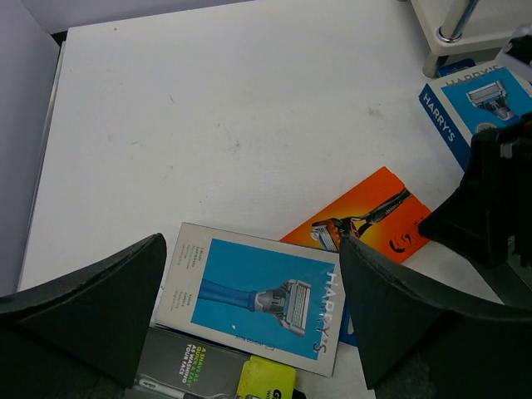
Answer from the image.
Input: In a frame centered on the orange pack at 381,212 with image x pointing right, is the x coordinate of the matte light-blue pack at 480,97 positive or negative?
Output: positive
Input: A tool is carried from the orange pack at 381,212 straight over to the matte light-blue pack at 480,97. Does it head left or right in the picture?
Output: right
